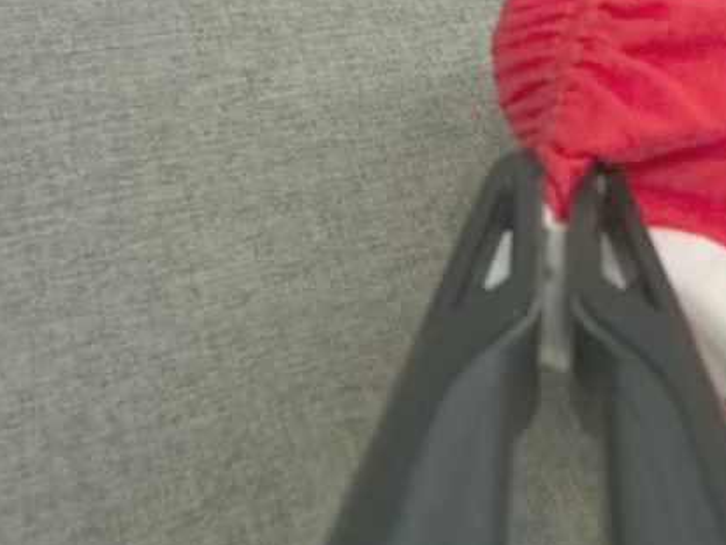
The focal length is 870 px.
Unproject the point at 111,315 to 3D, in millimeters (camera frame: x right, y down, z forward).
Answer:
(-39, 6, 149)

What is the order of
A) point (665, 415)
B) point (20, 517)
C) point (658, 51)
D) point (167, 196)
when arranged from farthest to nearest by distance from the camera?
point (167, 196), point (20, 517), point (658, 51), point (665, 415)

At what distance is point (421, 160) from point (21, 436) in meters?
0.080

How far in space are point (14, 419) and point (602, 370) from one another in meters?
0.095

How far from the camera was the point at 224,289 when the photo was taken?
153 millimetres

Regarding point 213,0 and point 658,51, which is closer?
point 658,51

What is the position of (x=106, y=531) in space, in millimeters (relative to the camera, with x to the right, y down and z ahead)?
(-35, 36, 137)

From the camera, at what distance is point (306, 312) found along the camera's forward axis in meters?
0.154

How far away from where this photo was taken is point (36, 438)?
0.141 metres

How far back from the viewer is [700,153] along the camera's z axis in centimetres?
10.9

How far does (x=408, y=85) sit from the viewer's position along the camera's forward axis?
0.576 ft

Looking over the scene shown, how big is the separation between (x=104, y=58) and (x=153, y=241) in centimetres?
4.0

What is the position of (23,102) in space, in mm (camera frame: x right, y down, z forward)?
(-59, -31, 162)

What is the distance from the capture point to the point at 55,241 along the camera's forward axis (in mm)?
152

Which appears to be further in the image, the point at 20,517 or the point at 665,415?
the point at 20,517

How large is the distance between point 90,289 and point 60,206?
0.052ft

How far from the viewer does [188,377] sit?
147 millimetres

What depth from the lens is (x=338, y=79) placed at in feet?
0.570

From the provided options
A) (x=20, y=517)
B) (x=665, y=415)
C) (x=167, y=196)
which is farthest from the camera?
(x=167, y=196)

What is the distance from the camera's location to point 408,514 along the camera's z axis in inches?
2.57

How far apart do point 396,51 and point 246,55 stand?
30mm

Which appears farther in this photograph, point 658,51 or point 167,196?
point 167,196
